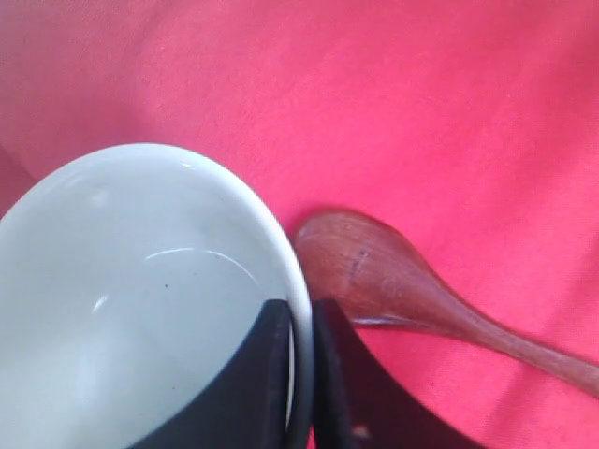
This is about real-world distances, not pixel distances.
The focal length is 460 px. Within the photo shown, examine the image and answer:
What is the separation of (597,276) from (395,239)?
60 mm

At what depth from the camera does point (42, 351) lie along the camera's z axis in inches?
5.38

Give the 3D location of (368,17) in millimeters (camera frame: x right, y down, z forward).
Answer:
(29, -77, 190)

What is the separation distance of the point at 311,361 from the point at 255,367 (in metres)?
0.014

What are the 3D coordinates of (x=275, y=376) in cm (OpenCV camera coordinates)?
(-0.4, 3.0, 8.1)

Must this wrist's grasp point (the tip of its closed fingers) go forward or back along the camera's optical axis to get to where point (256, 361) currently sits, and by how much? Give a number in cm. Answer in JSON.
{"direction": "back", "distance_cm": 3.5}

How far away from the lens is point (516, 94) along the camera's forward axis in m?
0.162

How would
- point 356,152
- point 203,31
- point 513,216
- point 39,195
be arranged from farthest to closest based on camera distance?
point 203,31 > point 356,152 > point 513,216 > point 39,195

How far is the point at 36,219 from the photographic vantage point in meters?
0.131

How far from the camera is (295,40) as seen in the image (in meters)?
0.200

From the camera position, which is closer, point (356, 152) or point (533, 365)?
point (533, 365)

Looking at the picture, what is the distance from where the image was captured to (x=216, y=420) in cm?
6.7

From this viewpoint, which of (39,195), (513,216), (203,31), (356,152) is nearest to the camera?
(39,195)

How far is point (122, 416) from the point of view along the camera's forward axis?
141mm

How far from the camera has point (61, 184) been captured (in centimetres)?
13.0

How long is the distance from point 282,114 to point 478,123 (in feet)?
0.251

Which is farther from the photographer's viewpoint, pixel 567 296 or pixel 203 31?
pixel 203 31

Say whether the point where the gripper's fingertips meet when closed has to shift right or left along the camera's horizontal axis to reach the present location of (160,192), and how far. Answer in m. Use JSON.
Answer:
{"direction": "left", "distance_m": 0.043}

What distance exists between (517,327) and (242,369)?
9.8cm

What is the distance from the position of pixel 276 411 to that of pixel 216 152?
142 millimetres

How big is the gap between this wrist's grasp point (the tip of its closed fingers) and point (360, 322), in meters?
0.041

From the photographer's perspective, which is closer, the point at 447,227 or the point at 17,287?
the point at 17,287

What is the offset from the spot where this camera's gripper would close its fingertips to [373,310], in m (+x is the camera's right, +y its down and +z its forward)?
(0.024, 0.001, 0.035)

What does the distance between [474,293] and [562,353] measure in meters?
0.028

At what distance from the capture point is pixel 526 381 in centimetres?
13.8

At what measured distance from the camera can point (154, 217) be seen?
14.6cm

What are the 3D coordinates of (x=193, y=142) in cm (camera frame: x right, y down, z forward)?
(-4.6, -2.8, 20.3)
